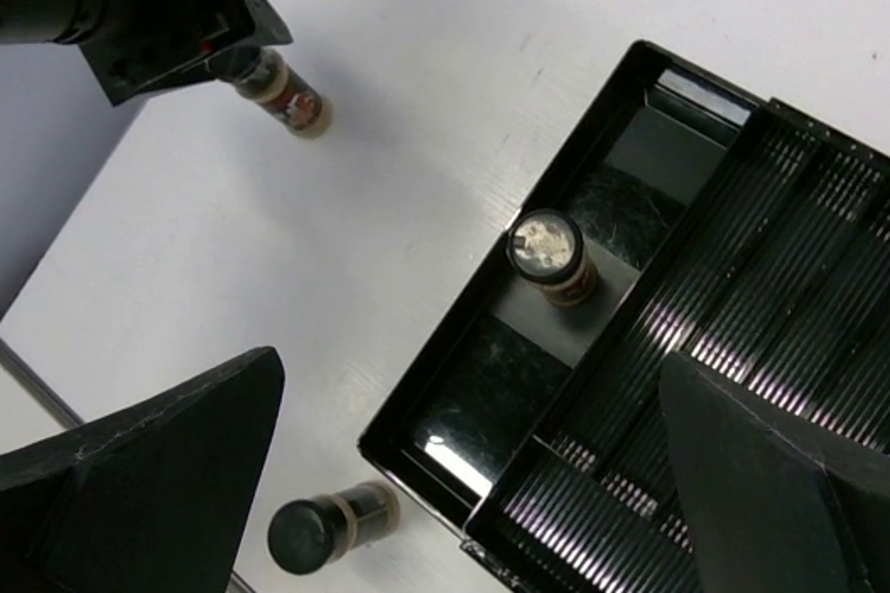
1. Determine whether the seated jar at pixel <549, 259> is positioned to the right of the gripper in the frame.
(1) No
(2) Yes
2
2. Determine whether the black ridged tray at pixel <816, 321> is positioned to the right of the gripper in the frame.
(1) Yes
(2) No
1
3. How far does the camera sit from the black ridged tray at pixel <816, 321>?
(1) 74.9 cm
(2) 40.8 cm
(3) 12.1 cm
(4) 22.2 cm
2
4. How far ahead of the fingertips is the seated jar at pixel <549, 259>, measured along the gripper's pointing direction?
(1) 11.1 cm
(2) 15.9 cm
2
